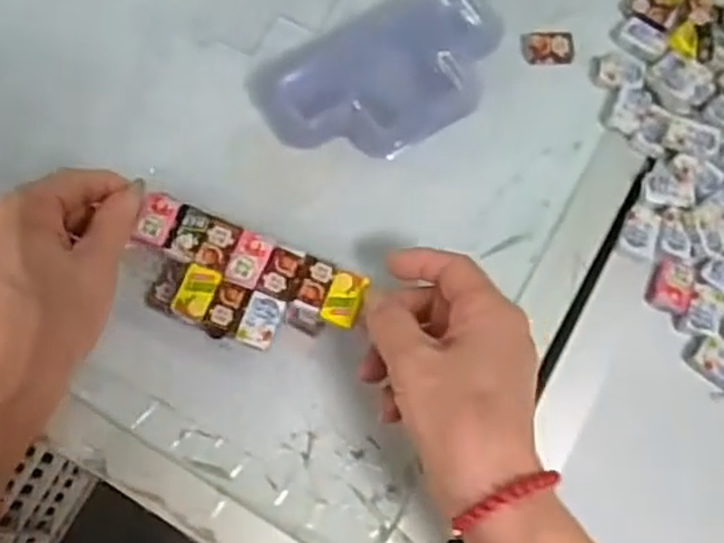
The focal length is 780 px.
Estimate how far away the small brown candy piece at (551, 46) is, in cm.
45.3
